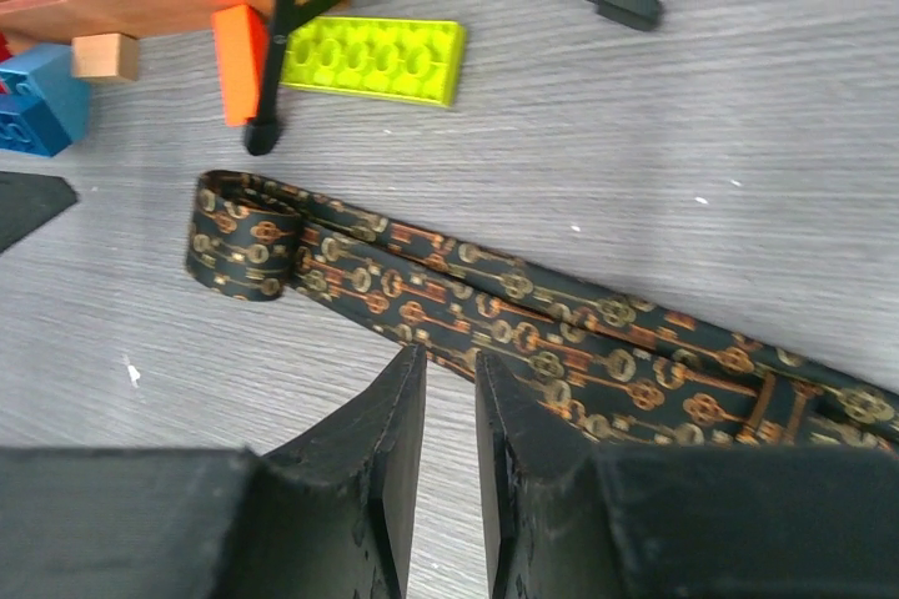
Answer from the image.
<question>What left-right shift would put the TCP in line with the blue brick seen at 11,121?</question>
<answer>About 276 mm to the left, I think.</answer>
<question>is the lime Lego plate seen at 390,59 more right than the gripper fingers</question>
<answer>No.</answer>
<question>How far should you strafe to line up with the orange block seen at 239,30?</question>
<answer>104 mm to the left or so.</answer>
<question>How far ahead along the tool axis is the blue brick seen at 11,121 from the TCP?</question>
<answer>It's 215 mm.</answer>
